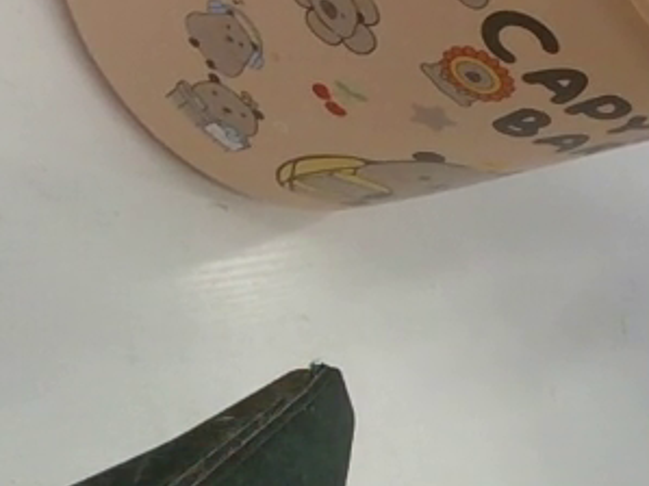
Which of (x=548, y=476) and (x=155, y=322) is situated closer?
(x=155, y=322)

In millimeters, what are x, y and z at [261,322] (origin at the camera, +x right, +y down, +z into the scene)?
(-24, 34, 423)

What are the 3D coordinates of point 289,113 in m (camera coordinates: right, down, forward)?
(-0.010, -0.043, 0.335)

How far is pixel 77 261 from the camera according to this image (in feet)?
1.24

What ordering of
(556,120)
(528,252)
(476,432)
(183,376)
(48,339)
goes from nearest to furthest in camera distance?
(556,120) → (48,339) → (183,376) → (476,432) → (528,252)

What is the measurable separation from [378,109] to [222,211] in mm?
128

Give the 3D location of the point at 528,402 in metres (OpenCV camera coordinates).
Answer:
(0.115, 0.091, 0.525)

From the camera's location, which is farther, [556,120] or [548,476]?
[548,476]

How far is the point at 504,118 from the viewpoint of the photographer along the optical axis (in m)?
0.29

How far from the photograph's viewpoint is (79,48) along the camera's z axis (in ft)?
1.29

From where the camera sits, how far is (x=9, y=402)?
352mm

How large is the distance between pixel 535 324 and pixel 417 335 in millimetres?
98

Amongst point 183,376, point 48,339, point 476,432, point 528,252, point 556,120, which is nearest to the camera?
point 556,120

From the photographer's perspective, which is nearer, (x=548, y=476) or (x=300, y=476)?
(x=300, y=476)

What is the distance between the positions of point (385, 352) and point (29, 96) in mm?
189

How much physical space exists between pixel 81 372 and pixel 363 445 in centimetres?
13.6

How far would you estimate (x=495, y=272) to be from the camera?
52.9 cm

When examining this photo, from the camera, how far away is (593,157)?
2.024 feet

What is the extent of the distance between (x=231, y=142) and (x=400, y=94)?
0.09 m

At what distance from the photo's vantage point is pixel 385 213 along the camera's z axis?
48.2 centimetres

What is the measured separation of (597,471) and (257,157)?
0.32 metres

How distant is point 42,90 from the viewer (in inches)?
15.02

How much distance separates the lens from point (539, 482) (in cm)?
51.8
